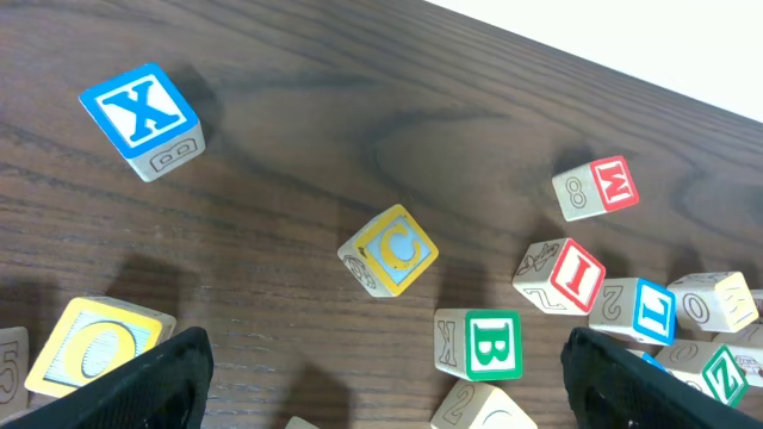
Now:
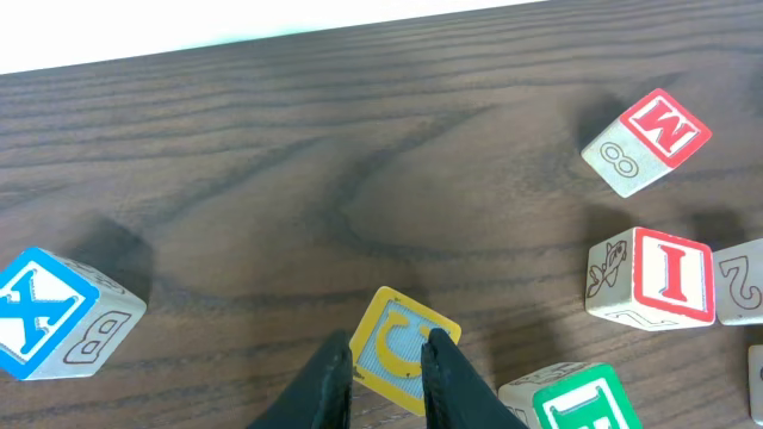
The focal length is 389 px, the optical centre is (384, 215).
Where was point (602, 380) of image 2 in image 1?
[510, 320]
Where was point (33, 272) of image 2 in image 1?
[151, 83]
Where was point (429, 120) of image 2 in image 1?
[460, 105]
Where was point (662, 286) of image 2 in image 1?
[568, 280]
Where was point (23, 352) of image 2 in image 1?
[131, 139]
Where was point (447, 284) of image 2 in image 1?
[429, 227]
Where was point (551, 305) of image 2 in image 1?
[490, 270]
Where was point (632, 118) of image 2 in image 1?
[597, 167]
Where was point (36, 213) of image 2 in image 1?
[132, 34]
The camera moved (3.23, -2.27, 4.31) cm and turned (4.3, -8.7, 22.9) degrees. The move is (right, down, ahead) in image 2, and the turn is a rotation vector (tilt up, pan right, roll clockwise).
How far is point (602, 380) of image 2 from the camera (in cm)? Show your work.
Same point in image 1: (510, 320)
Lens distortion: small
With the camera's turn undone = (510, 320) rotated by (-4.3, 8.7, -22.9) degrees = (622, 285)
Shift in y = 285 - 380 = -95 px
Pixels from centre = 285 - 215 = 70 px
Depth = (focal length × move down - pixels from centre × move ahead) / shift = (389 × (-2.27) - 70 × 4.31) / (-95) = (-883.03 - 301.7) / (-95) = -1184.73 / (-95) = 12.5 cm
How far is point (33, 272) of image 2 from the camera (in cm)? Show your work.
Same point in image 1: (151, 83)
Lens distortion: small
With the camera's turn undone = (151, 83) rotated by (-4.3, 8.7, -22.9) degrees = (203, 203)
Shift in x = 203 - 33 = 170 px
Pixels from centre = 203 - 384 = -181 px
Depth = (focal length × move right - pixels from centre × move ahead) / shift = (389 × 3.23 - (-181) × 4.31) / 170 = (1256.47 - (-780.11)) / 170 = 2036.58 / 170 = 12.0 cm
